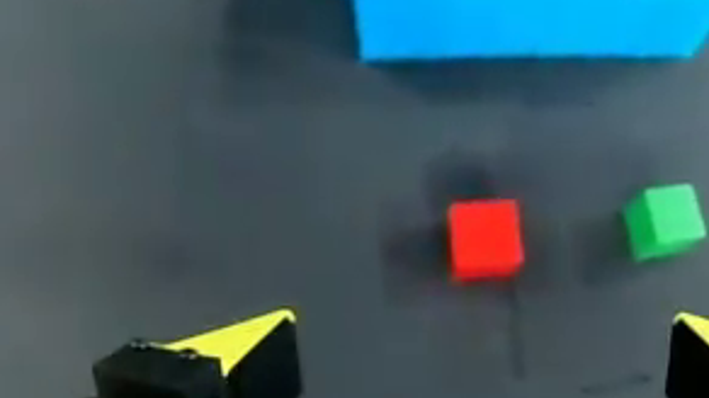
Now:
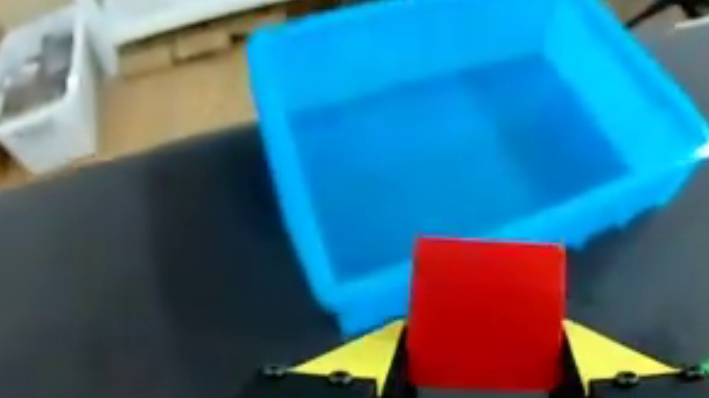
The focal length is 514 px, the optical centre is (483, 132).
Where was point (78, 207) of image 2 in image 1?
out of view
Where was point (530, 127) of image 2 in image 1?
out of view
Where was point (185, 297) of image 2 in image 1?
[251, 6]
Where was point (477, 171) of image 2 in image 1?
out of view
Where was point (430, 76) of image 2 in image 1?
out of view
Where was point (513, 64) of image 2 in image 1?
out of view
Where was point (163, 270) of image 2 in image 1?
out of view
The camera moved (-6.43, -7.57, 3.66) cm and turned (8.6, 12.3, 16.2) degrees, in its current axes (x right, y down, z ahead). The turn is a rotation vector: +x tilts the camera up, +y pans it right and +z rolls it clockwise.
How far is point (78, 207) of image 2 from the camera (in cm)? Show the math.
Same point in image 1: out of view, so can't triangulate
Depth by eye ≈ 25.1 cm
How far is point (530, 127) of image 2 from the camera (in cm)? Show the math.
Same point in image 1: out of view, so can't triangulate
Depth by eye ≈ 35.0 cm
